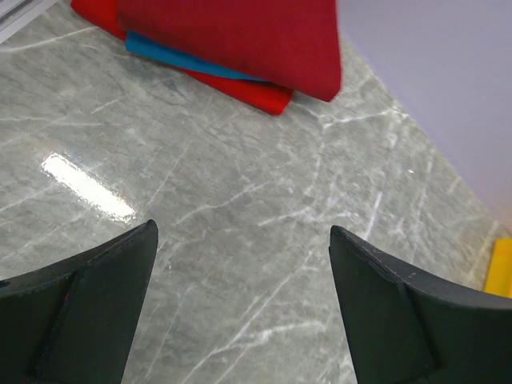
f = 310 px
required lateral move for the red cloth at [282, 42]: Right
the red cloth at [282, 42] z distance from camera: 0.331 m
